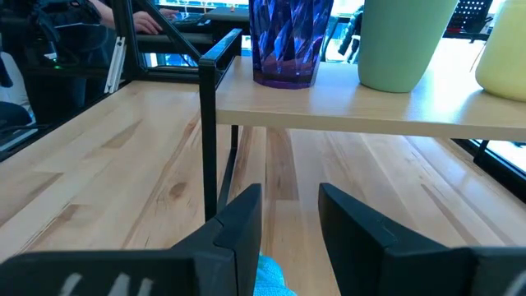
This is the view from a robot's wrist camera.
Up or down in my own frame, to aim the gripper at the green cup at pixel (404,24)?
For pointing at the green cup at pixel (404,24), the required vertical shift in the end effector's frame is up.
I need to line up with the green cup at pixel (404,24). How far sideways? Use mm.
From here, 102 mm right.
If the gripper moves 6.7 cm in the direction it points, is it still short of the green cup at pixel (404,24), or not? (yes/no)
Yes
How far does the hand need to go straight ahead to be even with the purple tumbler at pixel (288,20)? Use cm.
14.1 cm in the pointing direction.
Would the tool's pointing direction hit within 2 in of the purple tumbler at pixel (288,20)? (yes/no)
No
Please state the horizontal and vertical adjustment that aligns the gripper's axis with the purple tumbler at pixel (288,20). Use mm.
Move the gripper 5 mm right and 77 mm up.
